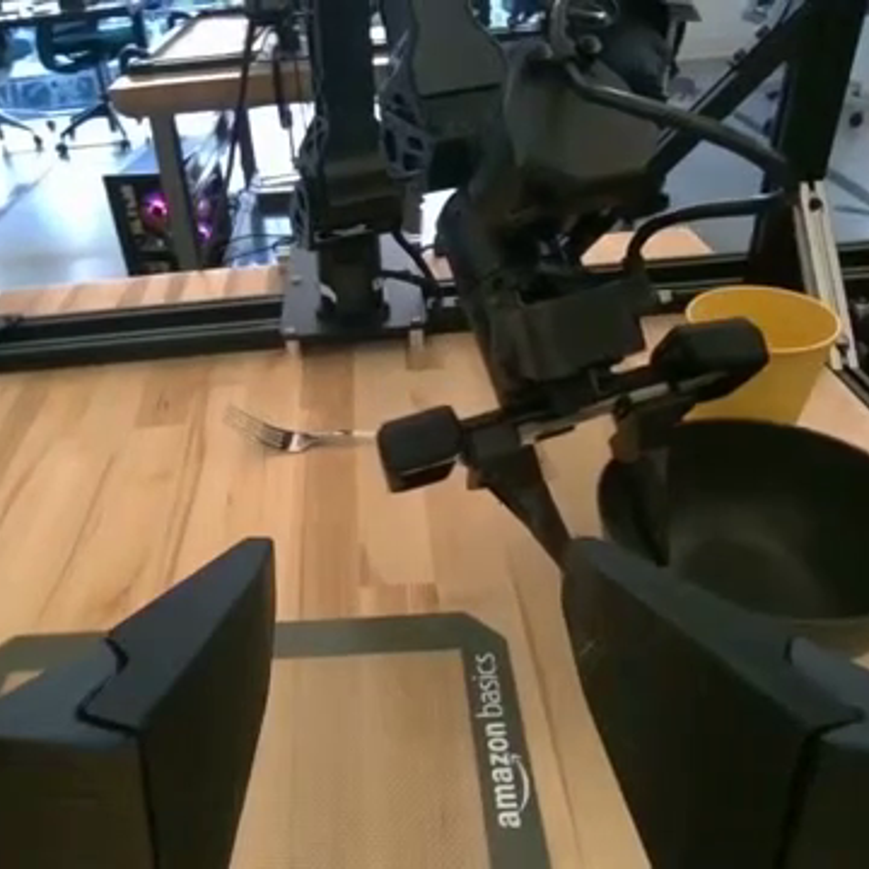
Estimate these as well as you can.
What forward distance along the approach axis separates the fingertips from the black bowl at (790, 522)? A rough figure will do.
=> Estimated 29 centimeters.
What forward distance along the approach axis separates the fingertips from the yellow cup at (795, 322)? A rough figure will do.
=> Estimated 36 centimeters.
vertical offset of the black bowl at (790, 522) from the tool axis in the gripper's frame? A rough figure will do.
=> It's 13 centimeters down.
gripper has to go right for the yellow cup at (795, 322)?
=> Yep.
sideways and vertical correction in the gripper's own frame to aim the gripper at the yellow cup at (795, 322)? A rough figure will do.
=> You'd move 25 centimeters right and 4 centimeters down.
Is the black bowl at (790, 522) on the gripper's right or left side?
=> That's right.
